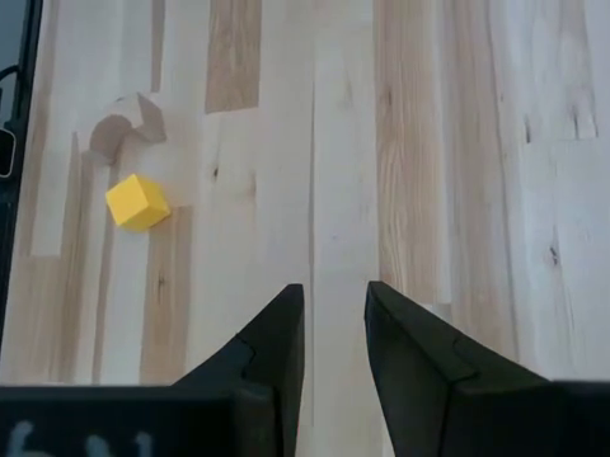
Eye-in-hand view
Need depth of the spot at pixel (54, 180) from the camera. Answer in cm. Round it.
36
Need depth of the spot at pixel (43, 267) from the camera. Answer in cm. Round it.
34
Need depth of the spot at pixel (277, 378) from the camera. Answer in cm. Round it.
7
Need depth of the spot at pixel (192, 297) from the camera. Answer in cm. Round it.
30
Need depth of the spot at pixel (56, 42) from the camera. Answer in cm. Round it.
39
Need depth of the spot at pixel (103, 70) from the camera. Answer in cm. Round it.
37
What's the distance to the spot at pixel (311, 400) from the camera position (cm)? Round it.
27
